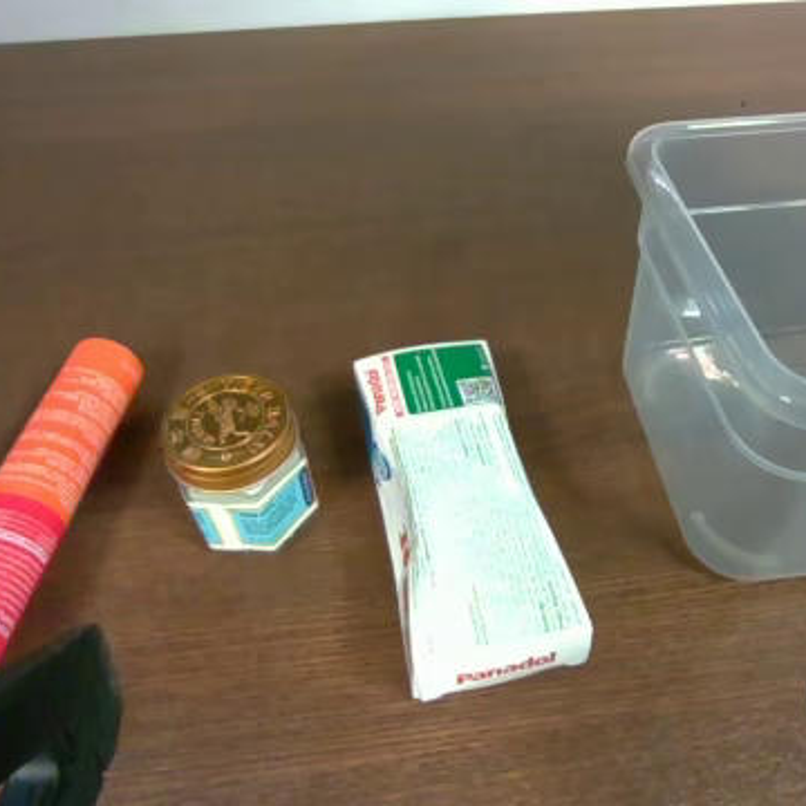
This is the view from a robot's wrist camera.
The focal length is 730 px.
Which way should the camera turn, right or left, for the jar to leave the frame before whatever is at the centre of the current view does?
right

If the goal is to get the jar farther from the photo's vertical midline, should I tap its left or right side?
right

